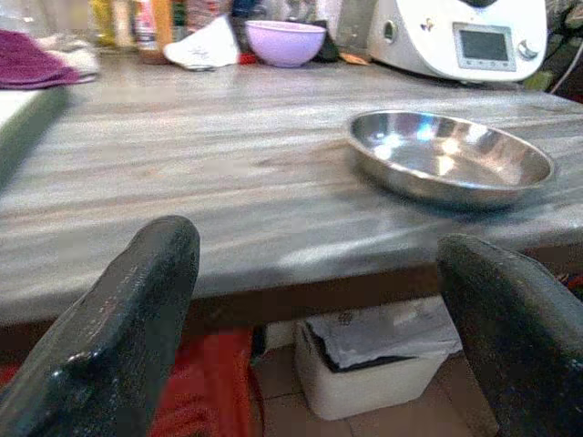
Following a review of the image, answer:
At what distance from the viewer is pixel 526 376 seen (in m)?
0.06

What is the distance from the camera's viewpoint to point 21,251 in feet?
0.59

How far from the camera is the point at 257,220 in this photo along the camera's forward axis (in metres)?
0.22

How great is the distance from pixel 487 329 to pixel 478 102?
1.840ft

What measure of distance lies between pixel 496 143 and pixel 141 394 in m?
0.33

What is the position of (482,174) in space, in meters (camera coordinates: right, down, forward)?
(0.151, -0.035, 0.294)

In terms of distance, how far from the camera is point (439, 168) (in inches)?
11.95

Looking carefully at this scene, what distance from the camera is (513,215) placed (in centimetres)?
25.8

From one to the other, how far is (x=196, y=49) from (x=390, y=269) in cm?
51.4

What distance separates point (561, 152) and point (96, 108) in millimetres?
482

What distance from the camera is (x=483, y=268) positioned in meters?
0.08

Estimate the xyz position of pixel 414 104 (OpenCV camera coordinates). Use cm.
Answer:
(16.2, -15.6, 49.9)

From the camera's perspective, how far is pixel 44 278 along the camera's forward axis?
16.8cm

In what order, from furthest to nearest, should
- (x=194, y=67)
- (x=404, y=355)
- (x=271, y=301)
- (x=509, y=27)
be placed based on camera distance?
(x=404, y=355), (x=509, y=27), (x=194, y=67), (x=271, y=301)

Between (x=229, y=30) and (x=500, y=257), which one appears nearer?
(x=500, y=257)

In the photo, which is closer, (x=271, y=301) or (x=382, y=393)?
(x=271, y=301)

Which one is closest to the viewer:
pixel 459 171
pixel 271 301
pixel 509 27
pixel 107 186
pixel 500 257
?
pixel 500 257

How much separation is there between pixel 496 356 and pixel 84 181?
255mm

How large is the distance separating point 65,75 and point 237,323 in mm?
319

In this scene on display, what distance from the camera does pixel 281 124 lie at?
377 millimetres

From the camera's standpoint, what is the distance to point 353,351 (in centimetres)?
71.7

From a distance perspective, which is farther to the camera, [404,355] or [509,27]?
[404,355]

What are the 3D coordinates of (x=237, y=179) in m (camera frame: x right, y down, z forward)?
(-0.042, -0.028, 0.264)
